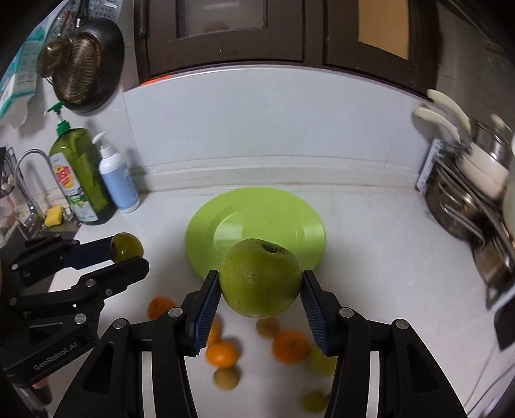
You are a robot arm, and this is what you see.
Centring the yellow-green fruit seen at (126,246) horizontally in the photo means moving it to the right.
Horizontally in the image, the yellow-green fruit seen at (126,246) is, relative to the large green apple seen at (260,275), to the left.
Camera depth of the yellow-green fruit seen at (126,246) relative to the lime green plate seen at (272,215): closer.
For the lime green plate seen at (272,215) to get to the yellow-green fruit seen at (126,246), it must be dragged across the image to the left.
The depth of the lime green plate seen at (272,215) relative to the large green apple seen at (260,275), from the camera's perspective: farther.
